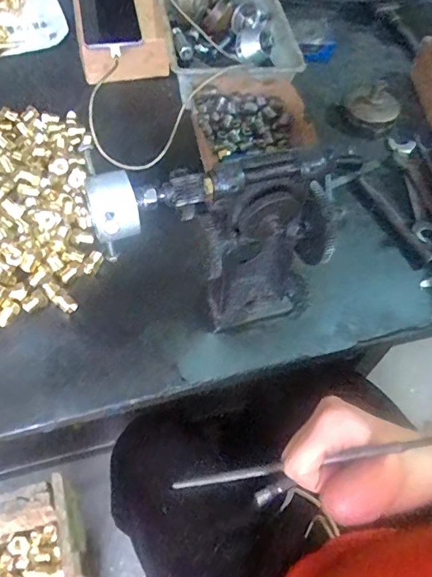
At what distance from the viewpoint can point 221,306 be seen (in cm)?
49.0

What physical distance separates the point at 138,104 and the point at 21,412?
45.7 cm

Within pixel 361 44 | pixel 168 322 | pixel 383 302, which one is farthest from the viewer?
pixel 361 44

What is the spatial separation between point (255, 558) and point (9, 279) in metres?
0.373

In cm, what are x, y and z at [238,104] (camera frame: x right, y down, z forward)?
(2.9, -24.1, 64.3)

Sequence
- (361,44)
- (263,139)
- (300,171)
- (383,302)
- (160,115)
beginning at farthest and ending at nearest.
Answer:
1. (361,44)
2. (160,115)
3. (263,139)
4. (383,302)
5. (300,171)

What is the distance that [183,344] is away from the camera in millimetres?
474

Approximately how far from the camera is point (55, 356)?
0.460 m

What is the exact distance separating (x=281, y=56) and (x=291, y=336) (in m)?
0.408

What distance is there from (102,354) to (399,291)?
32.4 cm

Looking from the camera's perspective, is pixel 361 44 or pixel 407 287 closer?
pixel 407 287

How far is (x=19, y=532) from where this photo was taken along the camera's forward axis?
50.8cm

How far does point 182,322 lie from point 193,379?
0.187 feet

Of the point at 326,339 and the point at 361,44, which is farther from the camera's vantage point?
the point at 361,44

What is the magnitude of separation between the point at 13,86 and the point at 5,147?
0.570ft

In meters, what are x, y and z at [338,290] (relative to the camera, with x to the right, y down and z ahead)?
(0.131, 0.002, 0.527)

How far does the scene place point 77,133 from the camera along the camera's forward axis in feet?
2.001

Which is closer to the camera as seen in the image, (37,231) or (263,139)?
(37,231)

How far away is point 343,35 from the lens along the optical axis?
0.852 m

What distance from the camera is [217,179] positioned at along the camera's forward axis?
0.360 m

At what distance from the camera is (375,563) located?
36.6 cm

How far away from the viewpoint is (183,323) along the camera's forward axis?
0.481 metres

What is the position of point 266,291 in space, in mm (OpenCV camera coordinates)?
(52, 3, 508)
